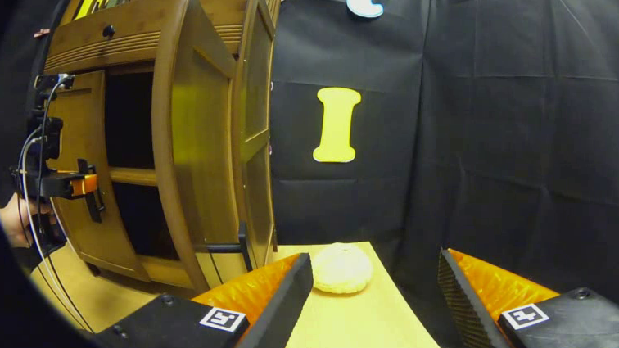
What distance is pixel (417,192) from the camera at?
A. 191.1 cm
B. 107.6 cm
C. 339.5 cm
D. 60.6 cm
B

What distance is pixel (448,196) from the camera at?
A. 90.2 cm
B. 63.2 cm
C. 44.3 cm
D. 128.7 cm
A

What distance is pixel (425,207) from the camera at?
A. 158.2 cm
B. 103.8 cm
B

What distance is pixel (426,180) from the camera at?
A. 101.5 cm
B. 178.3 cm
A

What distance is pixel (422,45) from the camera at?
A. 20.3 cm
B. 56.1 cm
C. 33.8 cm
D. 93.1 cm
D

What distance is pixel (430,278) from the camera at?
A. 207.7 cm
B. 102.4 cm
B

